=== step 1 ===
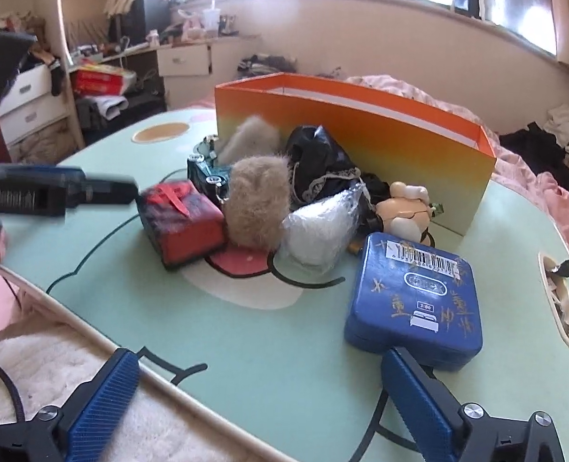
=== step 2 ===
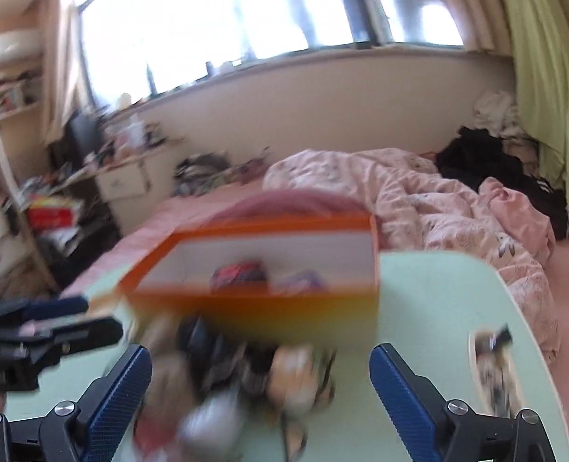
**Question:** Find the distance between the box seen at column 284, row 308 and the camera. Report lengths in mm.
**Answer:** 203 mm.

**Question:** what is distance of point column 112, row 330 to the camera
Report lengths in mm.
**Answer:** 138 mm.

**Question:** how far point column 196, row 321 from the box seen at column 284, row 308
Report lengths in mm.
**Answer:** 68 mm.

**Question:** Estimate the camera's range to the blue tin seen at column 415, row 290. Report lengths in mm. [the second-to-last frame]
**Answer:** 124 mm.

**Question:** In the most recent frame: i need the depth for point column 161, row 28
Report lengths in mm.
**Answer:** 1540 mm.

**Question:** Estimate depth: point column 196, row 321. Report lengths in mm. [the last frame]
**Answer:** 208 mm.

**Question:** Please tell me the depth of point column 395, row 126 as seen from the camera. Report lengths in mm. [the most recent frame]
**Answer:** 1411 mm.

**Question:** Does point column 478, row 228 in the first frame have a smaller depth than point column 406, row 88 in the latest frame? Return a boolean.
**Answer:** True

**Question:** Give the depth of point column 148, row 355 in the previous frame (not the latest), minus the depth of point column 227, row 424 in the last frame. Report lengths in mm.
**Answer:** -38 mm.

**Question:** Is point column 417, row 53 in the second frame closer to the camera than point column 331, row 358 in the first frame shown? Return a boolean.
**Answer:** False

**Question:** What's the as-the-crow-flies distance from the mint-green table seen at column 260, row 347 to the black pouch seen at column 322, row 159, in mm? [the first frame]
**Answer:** 125 mm.

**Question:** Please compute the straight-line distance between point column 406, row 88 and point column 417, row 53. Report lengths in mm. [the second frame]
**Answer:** 221 mm.

